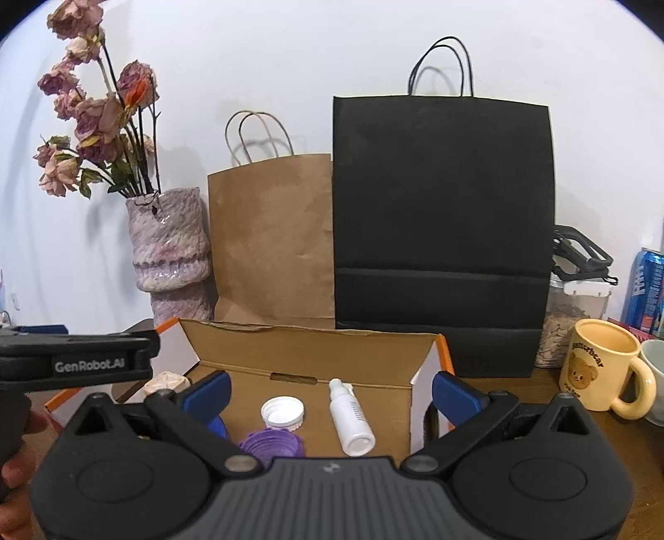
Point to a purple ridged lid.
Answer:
(270, 445)

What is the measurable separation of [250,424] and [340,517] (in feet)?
0.899

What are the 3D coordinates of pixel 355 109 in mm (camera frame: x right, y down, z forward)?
(24, -210, 292)

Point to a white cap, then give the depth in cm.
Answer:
(282, 412), 27.7 cm

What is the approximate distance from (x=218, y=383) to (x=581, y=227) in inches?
20.10

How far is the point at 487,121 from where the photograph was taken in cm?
25.8

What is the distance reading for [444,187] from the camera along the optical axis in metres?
0.295

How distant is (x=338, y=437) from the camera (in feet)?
0.807

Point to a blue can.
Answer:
[645, 290]

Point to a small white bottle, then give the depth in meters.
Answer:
(350, 418), 0.253 meters

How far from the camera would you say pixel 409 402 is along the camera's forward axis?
30.7 cm

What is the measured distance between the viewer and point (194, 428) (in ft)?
0.223

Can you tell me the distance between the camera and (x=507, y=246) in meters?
0.291

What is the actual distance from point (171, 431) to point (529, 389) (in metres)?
0.368

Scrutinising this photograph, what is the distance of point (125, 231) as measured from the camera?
549 mm

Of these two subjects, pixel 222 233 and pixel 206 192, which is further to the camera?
pixel 206 192

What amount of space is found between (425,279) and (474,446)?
0.280 metres

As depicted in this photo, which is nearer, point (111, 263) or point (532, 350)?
point (532, 350)

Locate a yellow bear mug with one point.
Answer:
(600, 367)

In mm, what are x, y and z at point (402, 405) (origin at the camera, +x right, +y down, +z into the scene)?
(72, 110, 303)

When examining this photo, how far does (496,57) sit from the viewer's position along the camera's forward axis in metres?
0.298

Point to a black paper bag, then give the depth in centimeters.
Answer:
(441, 232), 30.9 centimeters

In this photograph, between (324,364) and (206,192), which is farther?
(206,192)
